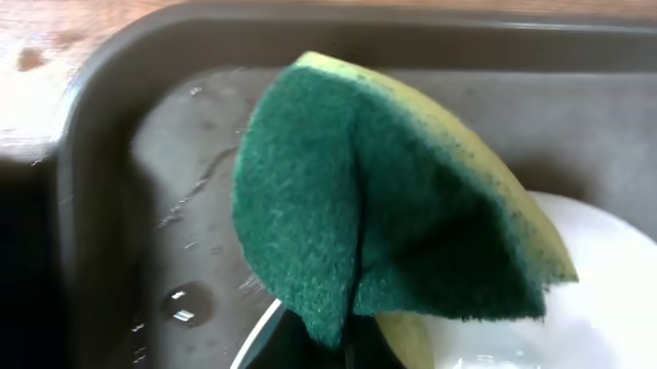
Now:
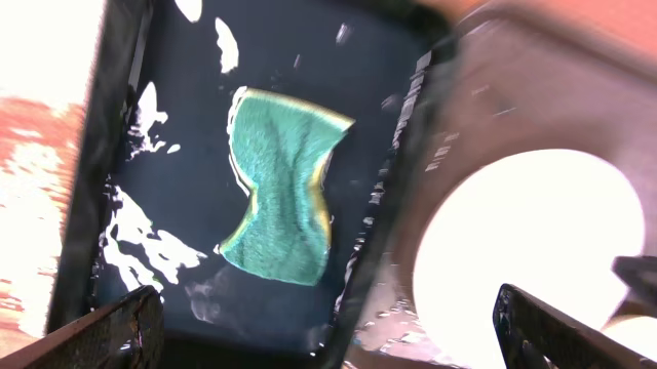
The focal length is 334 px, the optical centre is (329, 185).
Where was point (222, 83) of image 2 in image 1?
out of view
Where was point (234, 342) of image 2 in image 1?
out of view
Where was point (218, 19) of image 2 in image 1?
out of view
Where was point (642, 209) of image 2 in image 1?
out of view
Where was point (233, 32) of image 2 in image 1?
out of view
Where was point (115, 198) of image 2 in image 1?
out of view
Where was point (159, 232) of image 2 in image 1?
out of view
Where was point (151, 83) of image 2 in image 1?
out of view
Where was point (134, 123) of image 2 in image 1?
out of view
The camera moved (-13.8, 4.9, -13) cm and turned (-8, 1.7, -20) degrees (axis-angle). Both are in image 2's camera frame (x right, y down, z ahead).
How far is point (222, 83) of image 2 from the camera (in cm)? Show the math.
Same point in image 1: out of view, so can't triangulate
Depth ≈ 21.0 cm
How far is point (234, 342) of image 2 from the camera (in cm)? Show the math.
Same point in image 1: out of view, so can't triangulate
Depth ≈ 25.3 cm
